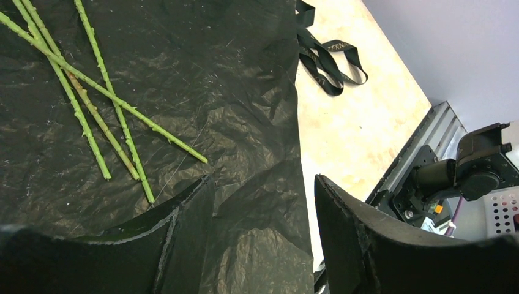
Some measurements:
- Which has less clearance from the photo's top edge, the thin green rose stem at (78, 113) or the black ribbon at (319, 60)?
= the black ribbon
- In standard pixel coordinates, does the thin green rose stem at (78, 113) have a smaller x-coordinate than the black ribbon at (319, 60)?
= yes
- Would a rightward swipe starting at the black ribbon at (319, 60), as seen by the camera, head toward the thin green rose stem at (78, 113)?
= no
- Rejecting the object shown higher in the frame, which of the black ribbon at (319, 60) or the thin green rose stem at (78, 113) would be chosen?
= the thin green rose stem
